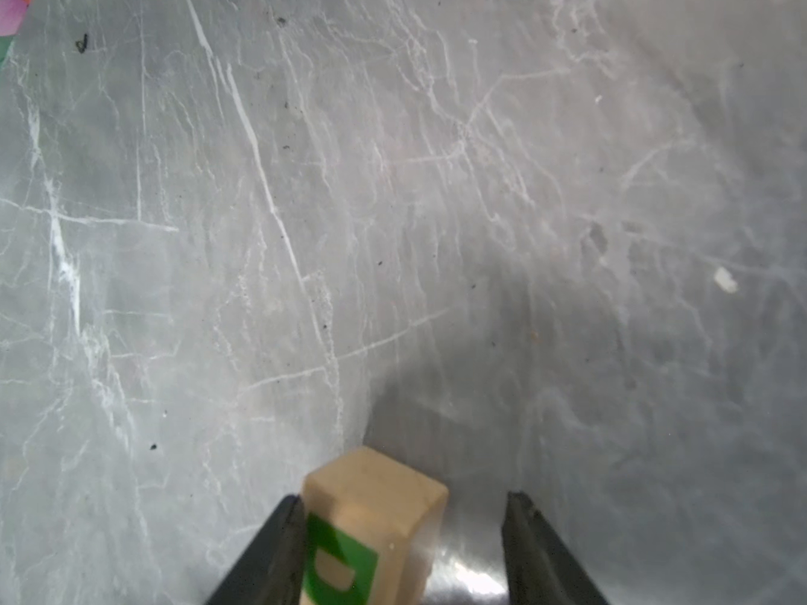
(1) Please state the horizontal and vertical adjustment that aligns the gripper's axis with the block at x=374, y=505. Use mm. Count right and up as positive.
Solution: [-5, 6]
